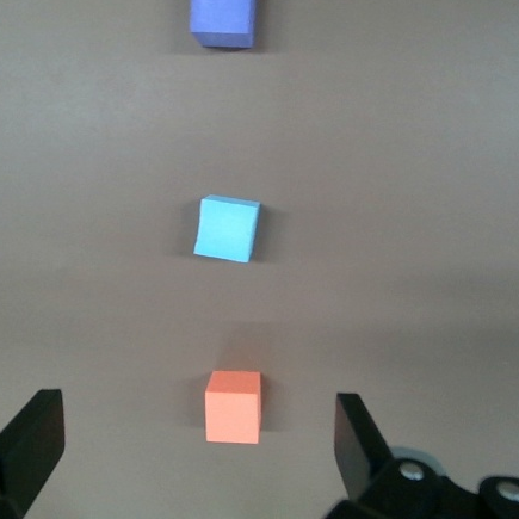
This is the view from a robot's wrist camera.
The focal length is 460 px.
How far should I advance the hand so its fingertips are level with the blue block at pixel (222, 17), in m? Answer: Around 0.332 meters forward.
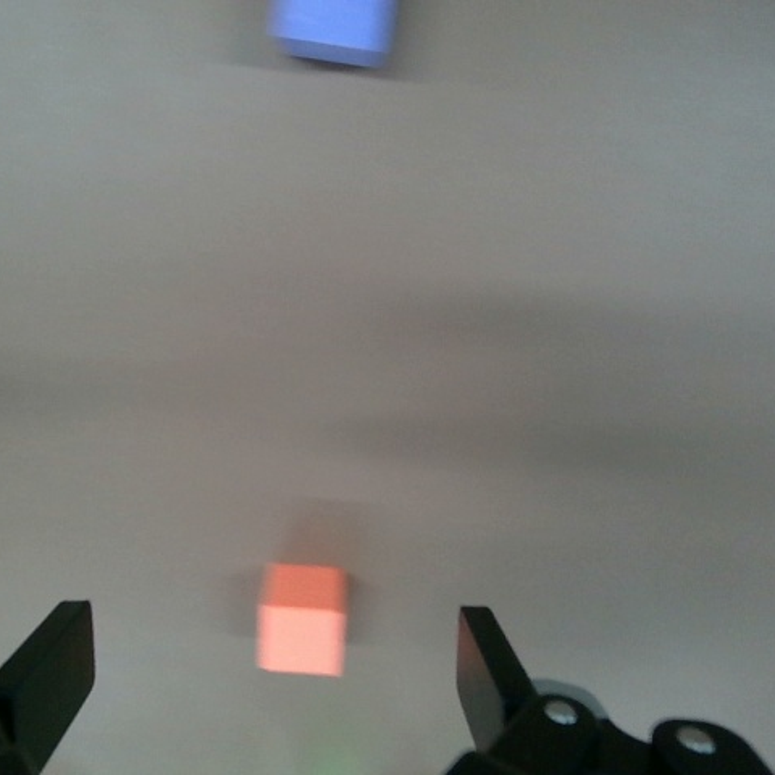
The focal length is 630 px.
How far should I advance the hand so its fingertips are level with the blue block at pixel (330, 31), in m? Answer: Around 0.218 meters forward.
